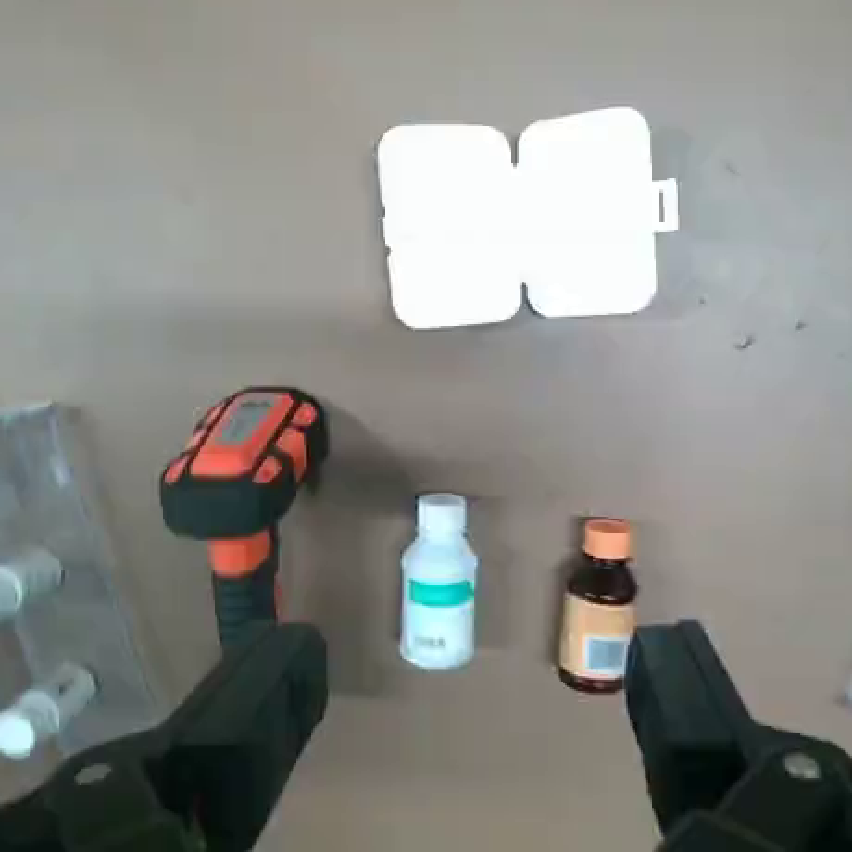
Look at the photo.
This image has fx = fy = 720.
The estimated length of the white bottle at (438,563) is 4.1 inches.
The breadth of the white bottle at (438,563) is about 1.7 inches.
